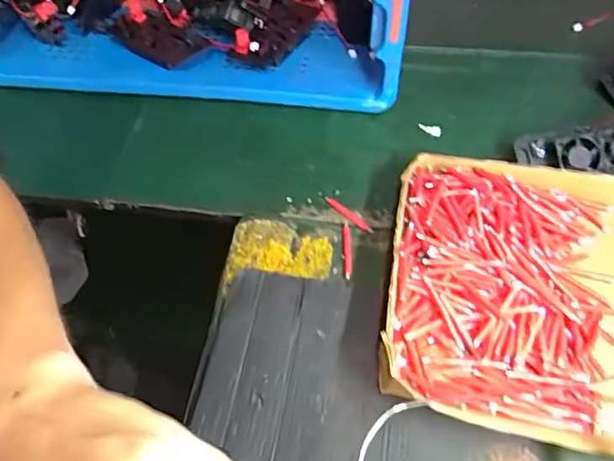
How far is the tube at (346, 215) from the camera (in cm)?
48.3
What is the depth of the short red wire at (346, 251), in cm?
45.6
